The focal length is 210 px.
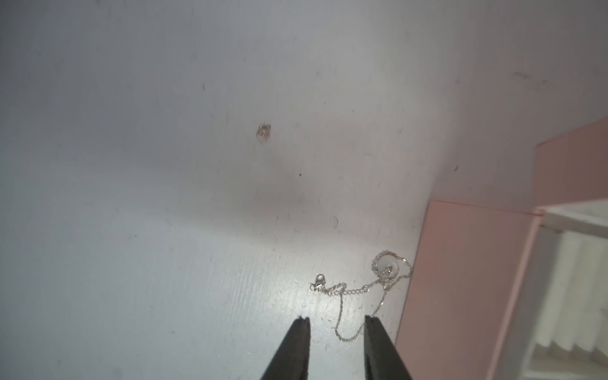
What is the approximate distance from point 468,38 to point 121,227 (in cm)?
27.5

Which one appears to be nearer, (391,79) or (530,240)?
(530,240)

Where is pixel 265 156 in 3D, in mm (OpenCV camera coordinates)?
(-35, -28, 149)

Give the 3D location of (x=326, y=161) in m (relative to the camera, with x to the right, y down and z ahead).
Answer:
(0.008, -0.025, 0.154)

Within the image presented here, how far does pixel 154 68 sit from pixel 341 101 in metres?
0.124

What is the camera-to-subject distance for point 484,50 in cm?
15.7

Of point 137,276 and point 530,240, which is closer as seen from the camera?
point 530,240

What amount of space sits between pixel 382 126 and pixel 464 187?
0.262 feet

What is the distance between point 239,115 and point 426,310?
0.184m

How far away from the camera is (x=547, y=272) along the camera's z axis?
0.102m

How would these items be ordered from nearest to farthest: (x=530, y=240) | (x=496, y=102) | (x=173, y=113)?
(x=530, y=240) < (x=173, y=113) < (x=496, y=102)

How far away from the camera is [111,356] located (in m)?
0.153

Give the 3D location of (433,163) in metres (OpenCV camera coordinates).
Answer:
(0.089, -0.026, 0.162)

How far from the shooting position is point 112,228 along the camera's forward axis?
0.143 metres

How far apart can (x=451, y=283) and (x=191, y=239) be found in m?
0.178

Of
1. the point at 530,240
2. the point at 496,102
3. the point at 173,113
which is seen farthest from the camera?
the point at 496,102

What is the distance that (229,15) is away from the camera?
5.42 inches

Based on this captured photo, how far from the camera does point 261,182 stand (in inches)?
5.92

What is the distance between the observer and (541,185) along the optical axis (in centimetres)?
10.7

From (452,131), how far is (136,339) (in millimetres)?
274

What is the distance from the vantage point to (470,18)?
154 mm

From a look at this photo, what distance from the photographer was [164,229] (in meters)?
0.147
